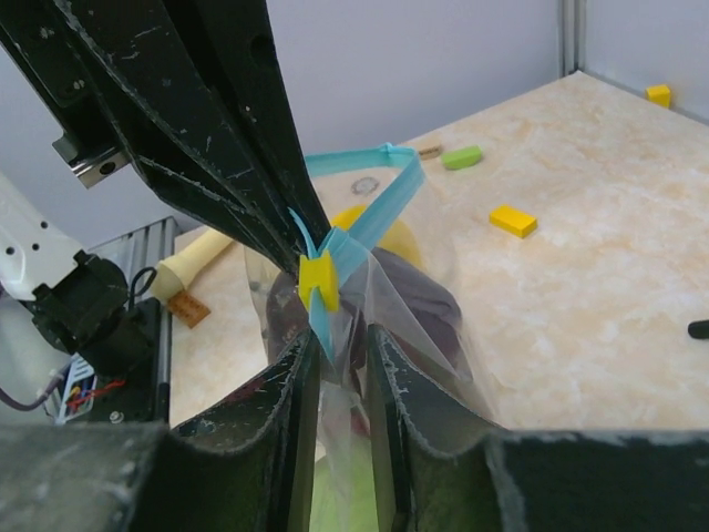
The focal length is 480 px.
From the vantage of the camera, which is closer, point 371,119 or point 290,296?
point 290,296

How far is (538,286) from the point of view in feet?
1.553

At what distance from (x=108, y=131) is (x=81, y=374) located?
1.642 ft

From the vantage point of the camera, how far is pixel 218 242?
26.19 inches

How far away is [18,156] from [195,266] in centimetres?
31.9

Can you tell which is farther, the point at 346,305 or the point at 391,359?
the point at 346,305

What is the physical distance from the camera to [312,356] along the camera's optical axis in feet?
0.399

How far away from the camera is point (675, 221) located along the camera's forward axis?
19.10 inches

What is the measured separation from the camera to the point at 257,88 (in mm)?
134

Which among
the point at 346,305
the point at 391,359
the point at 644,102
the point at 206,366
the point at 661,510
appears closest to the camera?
the point at 661,510

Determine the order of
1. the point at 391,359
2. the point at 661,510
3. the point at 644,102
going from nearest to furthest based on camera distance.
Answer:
the point at 661,510, the point at 391,359, the point at 644,102

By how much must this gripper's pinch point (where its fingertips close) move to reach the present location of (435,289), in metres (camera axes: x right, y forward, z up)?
(0.037, 0.053, 0.011)

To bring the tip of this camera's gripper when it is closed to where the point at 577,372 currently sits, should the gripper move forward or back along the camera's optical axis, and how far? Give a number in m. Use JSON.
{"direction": "forward", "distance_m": 0.246}

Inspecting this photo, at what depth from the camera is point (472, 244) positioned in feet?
1.792

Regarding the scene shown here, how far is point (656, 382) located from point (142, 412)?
0.474 m

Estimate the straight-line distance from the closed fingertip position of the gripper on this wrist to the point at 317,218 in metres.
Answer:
0.037

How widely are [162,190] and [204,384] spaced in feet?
1.230

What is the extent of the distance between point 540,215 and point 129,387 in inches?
19.65

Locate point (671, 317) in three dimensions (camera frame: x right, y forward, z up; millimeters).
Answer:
(274, 407, -44)

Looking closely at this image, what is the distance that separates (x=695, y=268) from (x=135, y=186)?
2.456 feet

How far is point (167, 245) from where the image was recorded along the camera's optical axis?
74.1 centimetres

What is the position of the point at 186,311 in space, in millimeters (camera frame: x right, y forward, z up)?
(-207, 593, -57)

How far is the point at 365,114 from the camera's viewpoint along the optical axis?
0.789m

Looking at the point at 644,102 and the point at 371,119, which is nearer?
the point at 644,102

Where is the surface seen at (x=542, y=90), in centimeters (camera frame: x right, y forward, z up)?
(30.1, 76.4, 28.1)

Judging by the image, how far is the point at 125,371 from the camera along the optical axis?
1.753 ft

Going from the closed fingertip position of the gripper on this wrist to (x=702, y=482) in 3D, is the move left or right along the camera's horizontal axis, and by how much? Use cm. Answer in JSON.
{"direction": "right", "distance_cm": 2.6}
